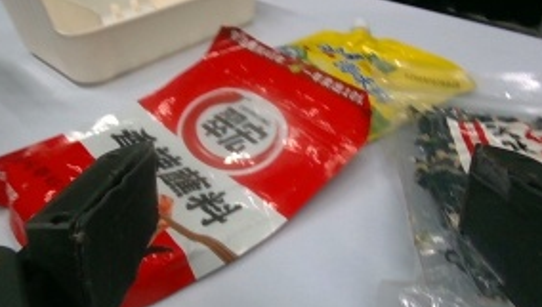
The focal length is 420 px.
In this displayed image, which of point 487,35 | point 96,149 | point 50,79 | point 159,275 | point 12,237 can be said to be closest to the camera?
point 159,275

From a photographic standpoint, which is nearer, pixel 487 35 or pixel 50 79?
pixel 50 79

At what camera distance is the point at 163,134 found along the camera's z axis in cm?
28.8

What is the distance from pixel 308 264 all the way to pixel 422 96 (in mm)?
173

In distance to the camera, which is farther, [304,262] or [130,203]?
[304,262]

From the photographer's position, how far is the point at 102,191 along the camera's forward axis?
72 mm

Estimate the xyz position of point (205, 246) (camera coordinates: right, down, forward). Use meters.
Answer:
(-0.034, 0.048, 0.212)

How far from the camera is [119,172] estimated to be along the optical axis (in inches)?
3.11

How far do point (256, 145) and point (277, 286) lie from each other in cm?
9.4

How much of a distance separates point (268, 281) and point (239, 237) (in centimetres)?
3.1

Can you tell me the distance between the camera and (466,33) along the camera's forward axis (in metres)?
0.443

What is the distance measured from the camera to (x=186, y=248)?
0.681ft

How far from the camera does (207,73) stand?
1.038 ft

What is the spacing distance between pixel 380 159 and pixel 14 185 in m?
0.220

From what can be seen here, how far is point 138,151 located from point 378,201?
187 millimetres

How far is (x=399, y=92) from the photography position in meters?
0.319

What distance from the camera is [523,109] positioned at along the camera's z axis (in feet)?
1.056

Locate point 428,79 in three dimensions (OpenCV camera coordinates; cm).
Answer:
(12.7, -6.0, 33.3)

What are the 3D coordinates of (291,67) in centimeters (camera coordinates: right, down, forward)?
(1.5, -6.2, 30.1)

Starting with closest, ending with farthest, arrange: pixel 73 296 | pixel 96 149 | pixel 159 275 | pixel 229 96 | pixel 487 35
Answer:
pixel 73 296 < pixel 159 275 < pixel 96 149 < pixel 229 96 < pixel 487 35

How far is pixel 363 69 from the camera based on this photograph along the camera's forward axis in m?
0.341

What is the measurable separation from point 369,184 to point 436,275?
0.293 ft

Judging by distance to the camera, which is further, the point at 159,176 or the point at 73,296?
the point at 159,176
